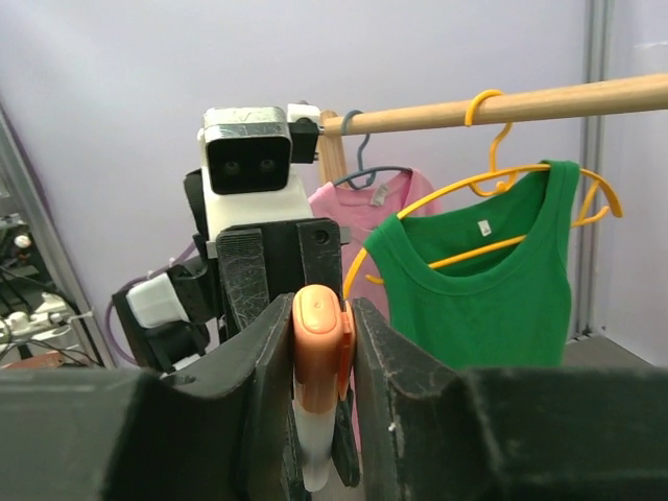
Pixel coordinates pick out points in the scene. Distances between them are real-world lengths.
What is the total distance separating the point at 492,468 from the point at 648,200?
93.7cm

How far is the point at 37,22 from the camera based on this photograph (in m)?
0.561

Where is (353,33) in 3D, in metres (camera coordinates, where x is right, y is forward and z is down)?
(0.040, 0.657, -0.357)

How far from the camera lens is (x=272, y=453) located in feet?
0.305

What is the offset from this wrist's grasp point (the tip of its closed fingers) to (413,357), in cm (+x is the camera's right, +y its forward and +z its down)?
(2.0, -6.2, 0.4)

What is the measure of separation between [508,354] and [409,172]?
0.321 meters

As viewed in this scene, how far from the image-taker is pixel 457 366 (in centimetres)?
51.9

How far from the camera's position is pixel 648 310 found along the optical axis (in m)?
0.808

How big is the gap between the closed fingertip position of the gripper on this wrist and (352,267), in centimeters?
29.3

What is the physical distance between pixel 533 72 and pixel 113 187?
76.7 cm

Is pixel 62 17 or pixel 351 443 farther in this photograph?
pixel 62 17

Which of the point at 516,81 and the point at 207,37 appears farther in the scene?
the point at 516,81

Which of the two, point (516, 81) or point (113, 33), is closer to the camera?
point (113, 33)

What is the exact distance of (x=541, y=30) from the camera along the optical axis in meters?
0.726

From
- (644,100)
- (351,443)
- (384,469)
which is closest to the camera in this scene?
(384,469)

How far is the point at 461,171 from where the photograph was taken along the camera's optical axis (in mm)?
782

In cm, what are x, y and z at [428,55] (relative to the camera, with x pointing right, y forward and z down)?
(17.1, 69.7, -34.1)

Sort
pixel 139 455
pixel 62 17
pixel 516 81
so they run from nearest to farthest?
pixel 139 455
pixel 62 17
pixel 516 81

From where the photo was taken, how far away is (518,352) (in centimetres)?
53.8

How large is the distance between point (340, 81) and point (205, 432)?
0.702 m

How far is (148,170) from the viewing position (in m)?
0.658

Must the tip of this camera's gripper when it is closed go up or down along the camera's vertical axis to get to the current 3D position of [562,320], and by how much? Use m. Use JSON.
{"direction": "down", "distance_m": 0.070}

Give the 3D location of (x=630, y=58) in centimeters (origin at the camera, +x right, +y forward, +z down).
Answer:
(53.4, 71.7, -34.6)

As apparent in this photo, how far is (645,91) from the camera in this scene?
31.7cm

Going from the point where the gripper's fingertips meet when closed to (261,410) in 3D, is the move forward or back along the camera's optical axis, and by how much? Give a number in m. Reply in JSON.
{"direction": "back", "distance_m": 0.072}

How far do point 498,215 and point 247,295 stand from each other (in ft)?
1.247

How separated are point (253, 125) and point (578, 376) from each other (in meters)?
0.188
